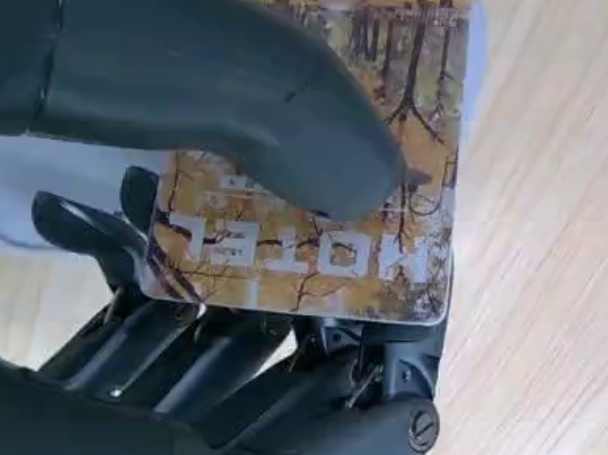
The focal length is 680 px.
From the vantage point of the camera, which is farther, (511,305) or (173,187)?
(511,305)

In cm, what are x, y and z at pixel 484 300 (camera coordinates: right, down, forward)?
(6.5, 2.6, 23.9)

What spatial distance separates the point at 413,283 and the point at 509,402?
0.575 ft

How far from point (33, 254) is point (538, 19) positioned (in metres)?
0.170

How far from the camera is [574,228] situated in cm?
22.6

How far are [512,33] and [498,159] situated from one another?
0.039 meters

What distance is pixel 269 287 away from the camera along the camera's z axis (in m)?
0.119

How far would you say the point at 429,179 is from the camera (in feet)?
0.393

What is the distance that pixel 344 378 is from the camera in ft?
0.405

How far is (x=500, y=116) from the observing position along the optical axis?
8.02 inches

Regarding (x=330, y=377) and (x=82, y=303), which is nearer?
(x=330, y=377)

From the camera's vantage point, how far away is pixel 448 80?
12.5cm

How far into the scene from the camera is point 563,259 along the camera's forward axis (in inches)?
9.15

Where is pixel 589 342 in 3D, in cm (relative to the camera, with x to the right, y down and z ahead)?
(11.2, 4.5, 25.3)

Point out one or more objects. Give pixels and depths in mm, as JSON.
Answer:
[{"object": "brown printed hotel card", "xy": [421, 107], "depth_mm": 124}, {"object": "flat grey card sensor", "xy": [16, 203], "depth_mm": 214}]

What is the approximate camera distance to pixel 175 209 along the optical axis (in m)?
0.124

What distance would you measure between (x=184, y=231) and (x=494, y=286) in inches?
5.71
